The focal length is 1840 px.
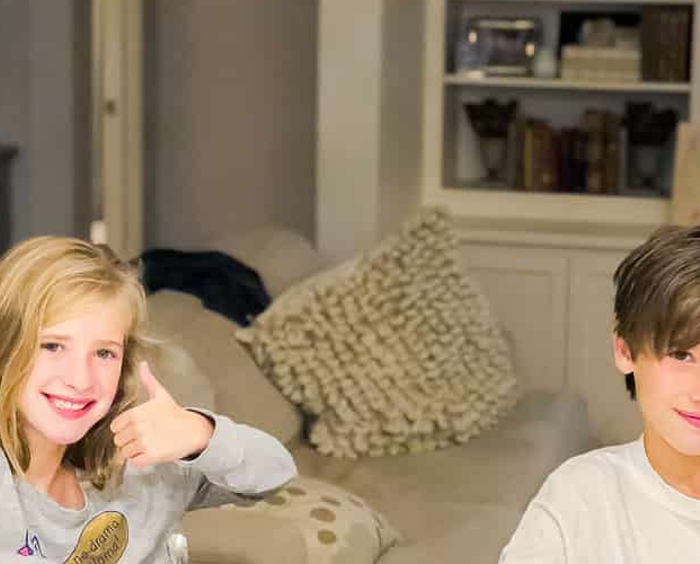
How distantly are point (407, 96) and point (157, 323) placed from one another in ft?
6.17

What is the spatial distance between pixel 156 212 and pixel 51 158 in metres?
0.62

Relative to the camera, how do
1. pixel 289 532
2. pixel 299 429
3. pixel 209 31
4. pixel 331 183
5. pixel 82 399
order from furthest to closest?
1. pixel 209 31
2. pixel 331 183
3. pixel 299 429
4. pixel 289 532
5. pixel 82 399

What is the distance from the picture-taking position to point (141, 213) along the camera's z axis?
6.57 meters

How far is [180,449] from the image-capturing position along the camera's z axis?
181 centimetres

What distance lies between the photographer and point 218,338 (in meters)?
3.67

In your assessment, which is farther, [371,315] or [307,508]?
[371,315]

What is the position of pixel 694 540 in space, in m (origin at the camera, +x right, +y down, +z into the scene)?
(0.34, 0.25, 1.79)

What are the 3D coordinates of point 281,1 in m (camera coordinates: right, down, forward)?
(-0.24, -0.96, 6.31)

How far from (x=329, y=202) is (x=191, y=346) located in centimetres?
146

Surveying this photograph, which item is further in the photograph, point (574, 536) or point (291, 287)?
point (291, 287)

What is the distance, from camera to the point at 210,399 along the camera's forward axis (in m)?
3.28

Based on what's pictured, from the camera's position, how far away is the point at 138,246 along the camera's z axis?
6630 millimetres

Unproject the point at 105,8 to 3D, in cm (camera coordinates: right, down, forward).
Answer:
(-89, -100, 672)

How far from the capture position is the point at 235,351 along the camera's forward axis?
12.1 ft

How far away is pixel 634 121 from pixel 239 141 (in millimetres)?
1608

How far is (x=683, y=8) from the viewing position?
5315 millimetres

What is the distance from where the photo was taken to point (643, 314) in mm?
1718

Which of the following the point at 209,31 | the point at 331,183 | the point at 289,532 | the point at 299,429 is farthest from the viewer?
the point at 209,31

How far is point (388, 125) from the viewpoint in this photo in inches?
196

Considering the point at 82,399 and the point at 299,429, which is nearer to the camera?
the point at 82,399

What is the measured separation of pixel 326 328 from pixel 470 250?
1.42m

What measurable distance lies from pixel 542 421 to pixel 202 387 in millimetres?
1154
